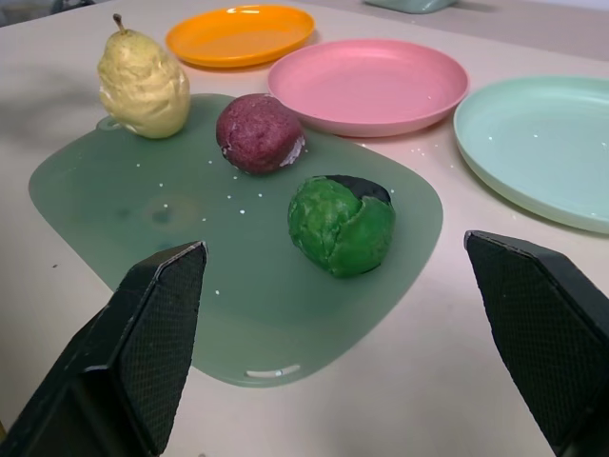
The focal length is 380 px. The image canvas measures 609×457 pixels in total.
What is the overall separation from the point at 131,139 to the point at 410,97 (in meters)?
0.267

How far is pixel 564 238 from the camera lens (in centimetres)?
23.6

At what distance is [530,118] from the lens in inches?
12.82

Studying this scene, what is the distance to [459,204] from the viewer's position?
0.865 ft

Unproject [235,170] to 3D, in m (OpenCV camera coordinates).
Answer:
(-0.052, -0.046, 0.304)

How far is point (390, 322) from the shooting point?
0.662 feet

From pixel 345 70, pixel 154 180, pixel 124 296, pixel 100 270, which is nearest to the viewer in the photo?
pixel 124 296

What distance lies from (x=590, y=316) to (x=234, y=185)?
10.07 inches

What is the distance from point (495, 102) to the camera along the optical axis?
1.125 ft

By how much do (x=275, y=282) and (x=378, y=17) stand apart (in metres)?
0.506

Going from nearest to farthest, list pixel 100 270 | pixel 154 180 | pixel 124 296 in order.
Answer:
pixel 124 296 < pixel 100 270 < pixel 154 180

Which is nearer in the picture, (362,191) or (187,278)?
(187,278)

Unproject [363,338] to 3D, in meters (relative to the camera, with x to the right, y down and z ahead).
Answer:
(0.033, 0.058, 0.196)

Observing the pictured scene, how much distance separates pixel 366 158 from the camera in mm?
305

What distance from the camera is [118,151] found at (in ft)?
1.104

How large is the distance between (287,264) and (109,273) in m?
0.114

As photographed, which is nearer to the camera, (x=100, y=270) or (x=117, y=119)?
(x=100, y=270)

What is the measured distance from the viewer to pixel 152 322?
0.223 feet

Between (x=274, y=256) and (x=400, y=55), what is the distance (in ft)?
0.991

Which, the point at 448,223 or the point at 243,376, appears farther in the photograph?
the point at 448,223

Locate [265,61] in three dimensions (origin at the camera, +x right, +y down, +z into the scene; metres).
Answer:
(-0.041, -0.199, 0.449)

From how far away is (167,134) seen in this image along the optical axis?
0.337 m

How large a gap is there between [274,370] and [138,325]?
0.136 metres
